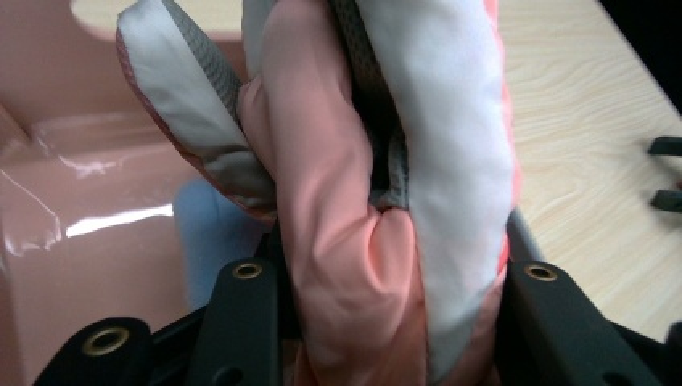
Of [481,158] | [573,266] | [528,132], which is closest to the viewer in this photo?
[481,158]

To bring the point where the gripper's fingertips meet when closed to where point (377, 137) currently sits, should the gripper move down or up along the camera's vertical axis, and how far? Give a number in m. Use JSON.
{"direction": "up", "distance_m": 0.020}

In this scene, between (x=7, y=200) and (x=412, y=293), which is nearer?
(x=412, y=293)

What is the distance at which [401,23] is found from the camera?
5.9 cm

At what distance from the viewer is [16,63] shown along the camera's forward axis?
139 millimetres

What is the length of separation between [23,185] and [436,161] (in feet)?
0.63

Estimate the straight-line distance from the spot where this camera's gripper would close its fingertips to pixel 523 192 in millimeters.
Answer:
234

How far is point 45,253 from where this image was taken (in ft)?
0.51

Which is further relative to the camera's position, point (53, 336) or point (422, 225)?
point (53, 336)

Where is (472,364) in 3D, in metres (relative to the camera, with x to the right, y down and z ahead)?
(0.026, 0.034, 0.070)

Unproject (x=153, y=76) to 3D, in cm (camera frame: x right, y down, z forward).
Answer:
(-4.0, -2.5, 7.4)

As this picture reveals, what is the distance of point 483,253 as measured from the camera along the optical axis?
0.07m

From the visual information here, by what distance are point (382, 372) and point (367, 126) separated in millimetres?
50

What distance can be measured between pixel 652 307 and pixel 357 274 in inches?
14.84

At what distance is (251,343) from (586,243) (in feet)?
1.12

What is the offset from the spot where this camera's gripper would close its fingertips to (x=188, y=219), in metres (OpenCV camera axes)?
(-0.090, 0.006, 0.071)

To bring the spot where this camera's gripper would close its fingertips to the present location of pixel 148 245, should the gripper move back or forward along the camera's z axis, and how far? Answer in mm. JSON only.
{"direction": "forward", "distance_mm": 59}

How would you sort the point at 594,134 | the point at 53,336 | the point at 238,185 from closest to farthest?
the point at 238,185 < the point at 53,336 < the point at 594,134

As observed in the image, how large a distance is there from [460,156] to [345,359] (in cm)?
4.5

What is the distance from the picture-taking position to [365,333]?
0.07m

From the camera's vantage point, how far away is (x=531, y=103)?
1.171 feet

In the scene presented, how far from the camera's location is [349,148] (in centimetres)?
6.9

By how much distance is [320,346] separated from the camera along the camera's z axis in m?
0.07

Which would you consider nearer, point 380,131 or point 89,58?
point 380,131

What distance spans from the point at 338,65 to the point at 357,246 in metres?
0.04

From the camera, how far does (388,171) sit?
7.4cm

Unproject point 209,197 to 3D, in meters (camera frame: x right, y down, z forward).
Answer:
(-0.073, 0.002, 0.193)
